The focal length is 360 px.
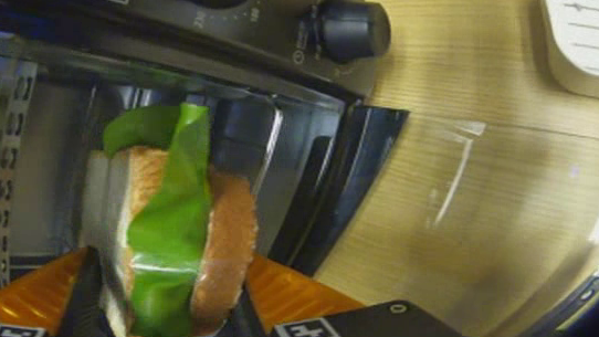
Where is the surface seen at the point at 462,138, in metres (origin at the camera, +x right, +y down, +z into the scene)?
(0.080, -0.013, 0.160)

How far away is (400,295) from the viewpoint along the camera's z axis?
0.557ft

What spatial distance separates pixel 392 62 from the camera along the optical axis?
0.19 m

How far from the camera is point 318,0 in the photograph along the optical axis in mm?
146

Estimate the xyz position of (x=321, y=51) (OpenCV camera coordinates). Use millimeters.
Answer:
(12, -57, 152)

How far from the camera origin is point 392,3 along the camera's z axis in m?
0.19

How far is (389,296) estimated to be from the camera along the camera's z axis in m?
0.17

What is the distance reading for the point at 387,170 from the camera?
187 mm

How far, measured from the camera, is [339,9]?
142 millimetres

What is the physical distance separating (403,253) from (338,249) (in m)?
0.04

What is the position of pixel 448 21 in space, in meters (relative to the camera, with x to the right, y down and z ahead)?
(0.087, -0.080, 0.167)

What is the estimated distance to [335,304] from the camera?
10.6cm

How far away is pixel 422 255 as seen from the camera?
166 millimetres
